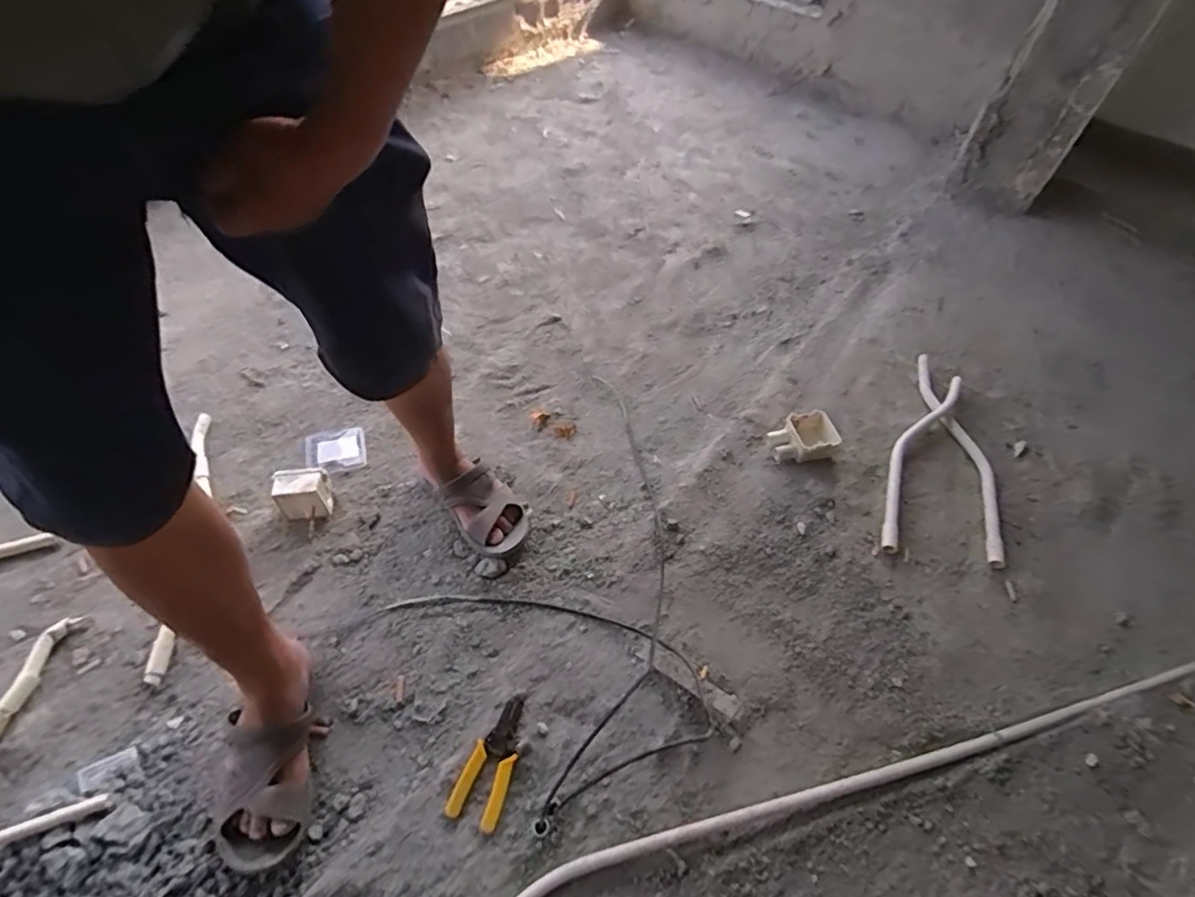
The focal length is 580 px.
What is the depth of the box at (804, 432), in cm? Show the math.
Edge pixels: (766, 437), (841, 437)
Actual size: about 13.9 cm
Size in the image = 841 - 766 = 75 px
Distance = focal length * actual size / size in the image = 580 * 13.9 / 75 = 107.5 cm
